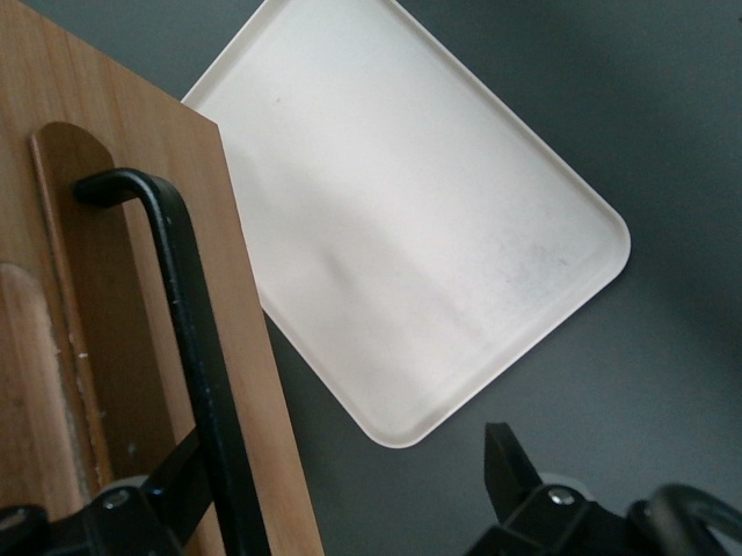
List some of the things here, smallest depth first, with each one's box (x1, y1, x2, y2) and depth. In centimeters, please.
1. wooden cabinet door: [0, 1, 322, 555], 11.9 cm
2. white tray: [184, 0, 630, 447], 38.2 cm

